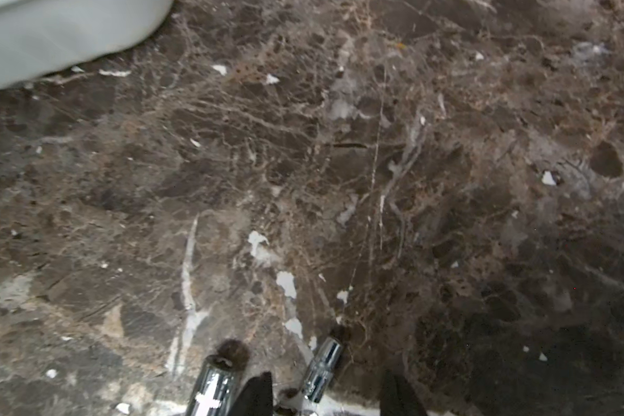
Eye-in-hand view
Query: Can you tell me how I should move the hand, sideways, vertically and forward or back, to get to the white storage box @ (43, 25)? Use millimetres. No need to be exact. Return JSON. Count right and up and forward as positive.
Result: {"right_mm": -120, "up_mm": 79, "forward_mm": 100}
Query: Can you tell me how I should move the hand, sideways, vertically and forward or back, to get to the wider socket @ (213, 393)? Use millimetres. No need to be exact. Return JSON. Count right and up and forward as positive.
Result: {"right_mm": -47, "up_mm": -53, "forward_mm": 35}
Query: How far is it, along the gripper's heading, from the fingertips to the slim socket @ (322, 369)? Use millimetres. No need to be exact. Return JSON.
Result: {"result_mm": 44}
